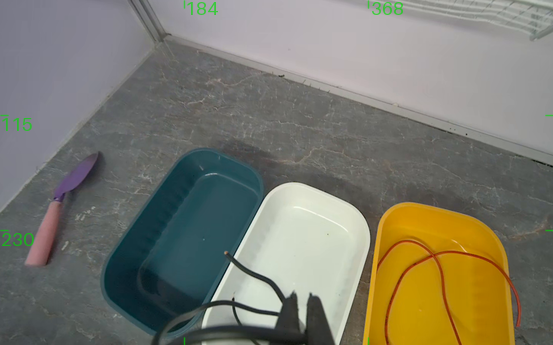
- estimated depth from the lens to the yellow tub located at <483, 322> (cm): 31
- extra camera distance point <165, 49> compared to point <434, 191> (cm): 26
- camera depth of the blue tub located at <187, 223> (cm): 46
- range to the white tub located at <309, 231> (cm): 42
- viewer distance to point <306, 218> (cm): 43
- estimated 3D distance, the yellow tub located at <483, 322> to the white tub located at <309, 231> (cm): 26
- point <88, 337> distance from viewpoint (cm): 41
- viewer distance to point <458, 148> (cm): 44
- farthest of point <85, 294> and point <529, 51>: point <85, 294>
